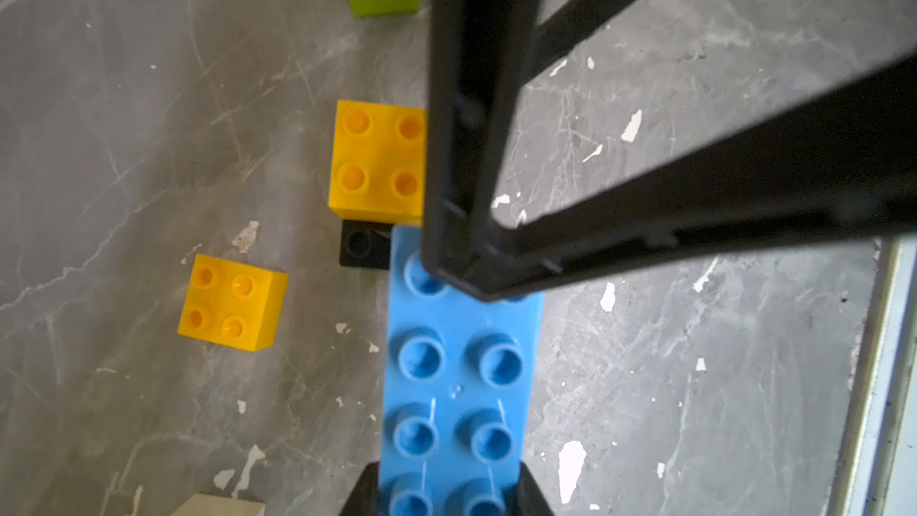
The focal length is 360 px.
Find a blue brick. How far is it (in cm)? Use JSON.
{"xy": [461, 344], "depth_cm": 7.5}
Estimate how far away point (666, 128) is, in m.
0.175
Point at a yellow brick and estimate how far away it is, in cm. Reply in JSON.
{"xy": [234, 293], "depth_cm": 14.0}
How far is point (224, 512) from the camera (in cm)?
15.1
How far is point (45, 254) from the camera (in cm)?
16.0
